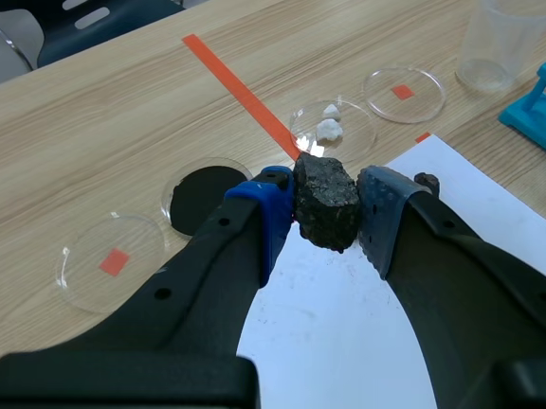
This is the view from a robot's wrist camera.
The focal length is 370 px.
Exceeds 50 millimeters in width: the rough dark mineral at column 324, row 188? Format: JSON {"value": false}
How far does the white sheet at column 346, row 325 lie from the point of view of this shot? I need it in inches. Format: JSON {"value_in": 11.2}
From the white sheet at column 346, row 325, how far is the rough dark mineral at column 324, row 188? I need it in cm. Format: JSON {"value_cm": 17.5}
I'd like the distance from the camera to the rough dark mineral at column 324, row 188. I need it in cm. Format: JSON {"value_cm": 14.6}
